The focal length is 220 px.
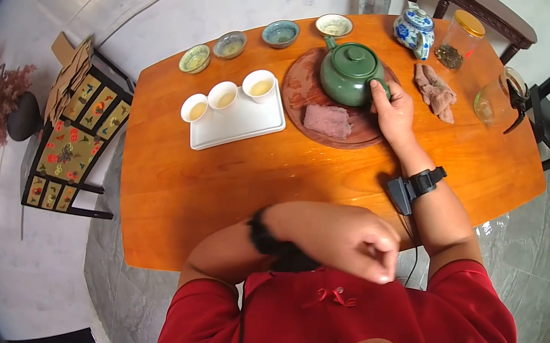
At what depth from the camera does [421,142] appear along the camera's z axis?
0.361 metres

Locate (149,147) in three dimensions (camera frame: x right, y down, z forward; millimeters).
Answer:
(-315, -57, 483)

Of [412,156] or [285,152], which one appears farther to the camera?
[285,152]

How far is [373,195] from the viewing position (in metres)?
0.360

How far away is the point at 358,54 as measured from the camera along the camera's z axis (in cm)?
31.5

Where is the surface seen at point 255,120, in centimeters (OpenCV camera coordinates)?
(-3.9, -10.0, 42.5)

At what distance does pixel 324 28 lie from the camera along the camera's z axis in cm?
44.3

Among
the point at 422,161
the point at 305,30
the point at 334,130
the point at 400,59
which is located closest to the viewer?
the point at 422,161

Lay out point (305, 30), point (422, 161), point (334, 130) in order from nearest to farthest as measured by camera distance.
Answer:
point (422, 161) < point (334, 130) < point (305, 30)

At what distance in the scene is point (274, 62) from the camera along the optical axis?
48.2 centimetres

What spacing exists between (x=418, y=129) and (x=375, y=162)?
125mm

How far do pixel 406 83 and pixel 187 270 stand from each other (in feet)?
1.834

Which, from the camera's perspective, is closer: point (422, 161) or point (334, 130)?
point (422, 161)

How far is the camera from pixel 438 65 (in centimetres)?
39.3

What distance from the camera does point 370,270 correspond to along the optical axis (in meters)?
0.182

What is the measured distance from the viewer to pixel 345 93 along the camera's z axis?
13.91 inches

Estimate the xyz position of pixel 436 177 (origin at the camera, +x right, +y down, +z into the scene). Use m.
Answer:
(0.258, 0.010, 0.282)

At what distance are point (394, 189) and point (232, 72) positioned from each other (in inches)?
17.49

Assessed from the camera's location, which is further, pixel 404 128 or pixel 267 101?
pixel 267 101

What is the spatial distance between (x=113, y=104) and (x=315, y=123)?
3.226ft

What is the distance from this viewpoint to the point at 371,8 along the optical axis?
863 mm

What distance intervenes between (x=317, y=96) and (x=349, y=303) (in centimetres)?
36.5

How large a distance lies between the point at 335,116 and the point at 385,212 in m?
0.197
